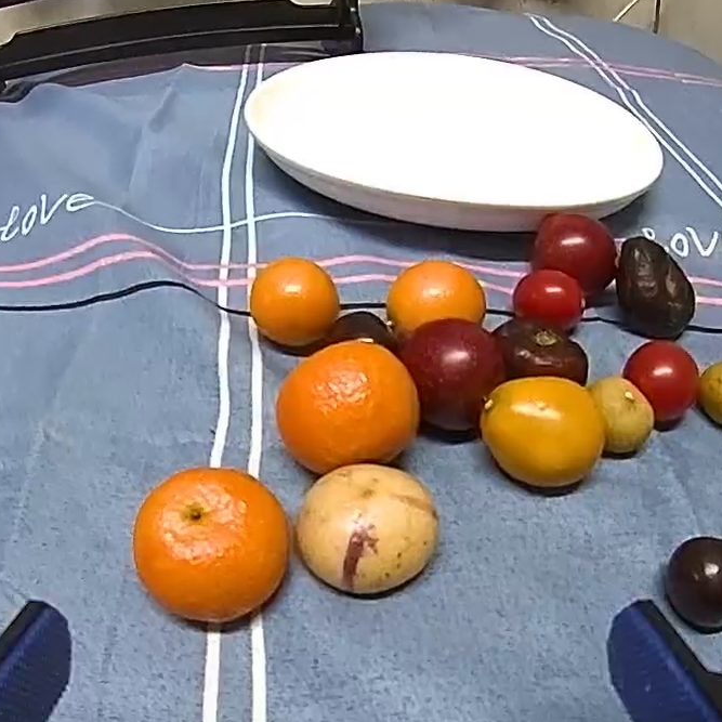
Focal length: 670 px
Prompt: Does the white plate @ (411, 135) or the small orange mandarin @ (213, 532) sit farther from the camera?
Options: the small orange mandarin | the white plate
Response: the white plate

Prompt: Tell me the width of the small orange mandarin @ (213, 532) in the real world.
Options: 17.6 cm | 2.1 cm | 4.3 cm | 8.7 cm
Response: 4.3 cm

